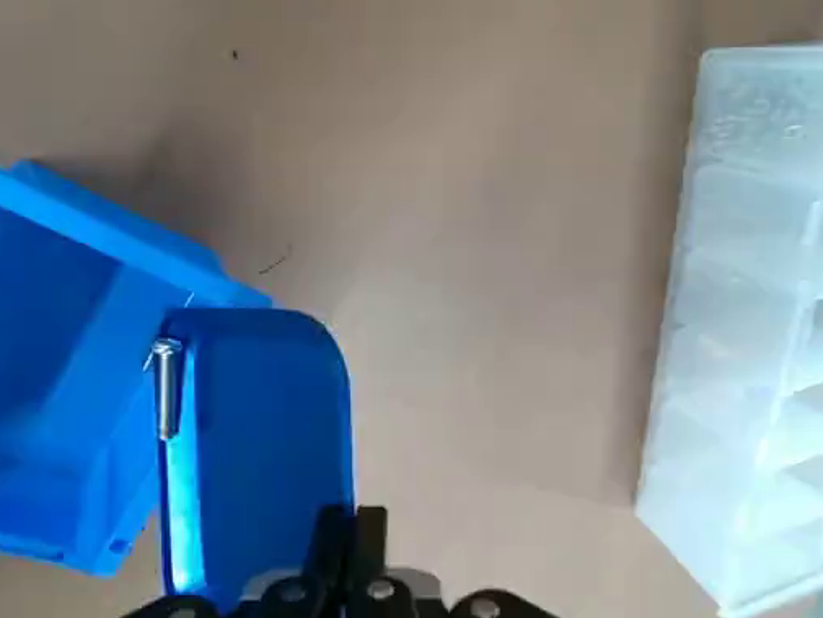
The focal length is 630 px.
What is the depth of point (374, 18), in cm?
29.3
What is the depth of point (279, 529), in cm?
15.2
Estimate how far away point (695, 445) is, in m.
0.41
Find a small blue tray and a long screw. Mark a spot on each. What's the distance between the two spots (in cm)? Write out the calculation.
Small blue tray: pixel (250, 439), depth: about 15.1 cm
Long screw: pixel (165, 388), depth: about 14.7 cm
Offset in the image plane: about 2.3 cm
Depth offset = 15.1 - 14.7 = 0.4 cm
Straight-line distance = sqrt(offset in the image plane^2 + depth offset^2) = sqrt(2.3^2 + 0.4^2) = 2.3 cm
